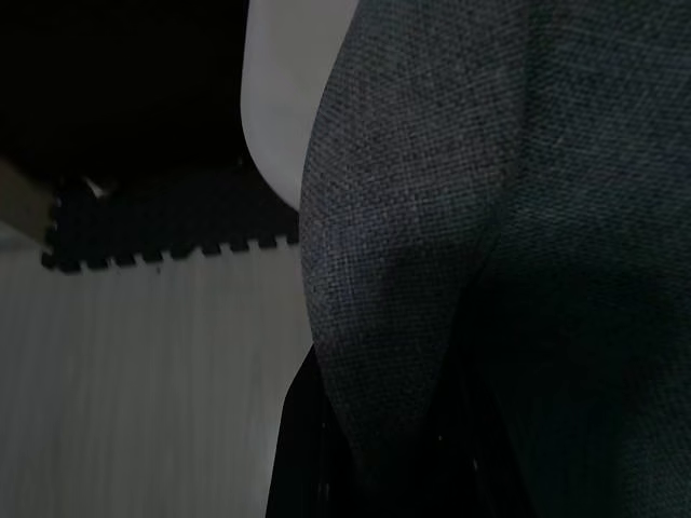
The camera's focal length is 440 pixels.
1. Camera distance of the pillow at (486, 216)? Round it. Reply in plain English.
Maybe 6 cm.
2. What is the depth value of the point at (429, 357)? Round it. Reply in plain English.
Depth: 6 cm.
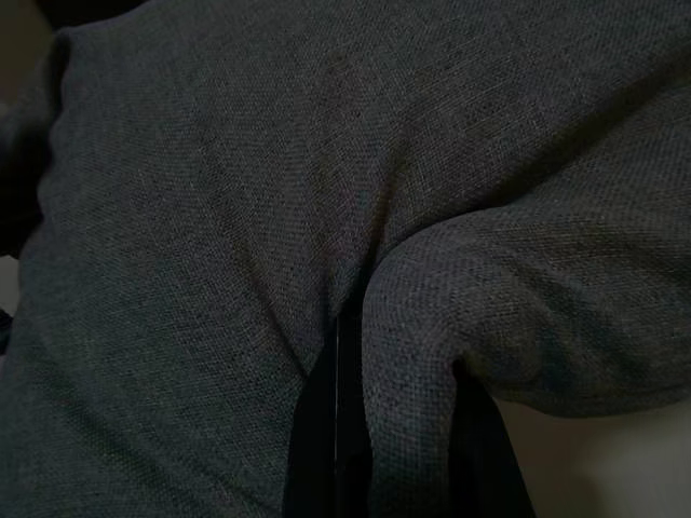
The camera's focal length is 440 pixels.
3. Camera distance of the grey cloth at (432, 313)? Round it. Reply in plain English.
Maybe 7 cm.
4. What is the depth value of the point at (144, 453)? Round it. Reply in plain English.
Depth: 10 cm.
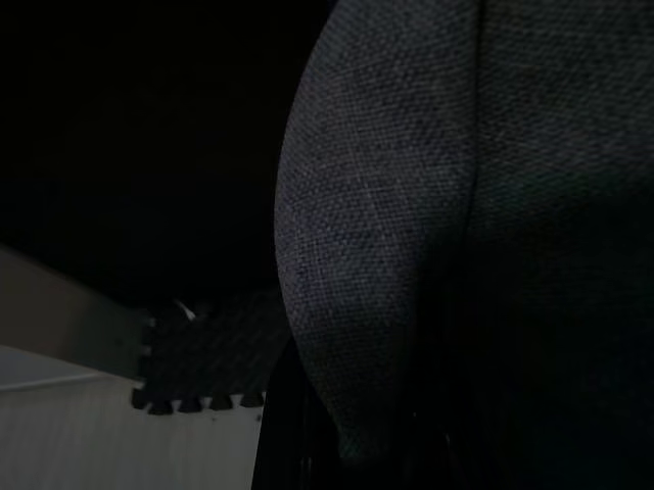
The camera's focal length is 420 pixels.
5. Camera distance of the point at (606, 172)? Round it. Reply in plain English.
Maybe 6 cm.
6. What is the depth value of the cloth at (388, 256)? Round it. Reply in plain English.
Depth: 6 cm.
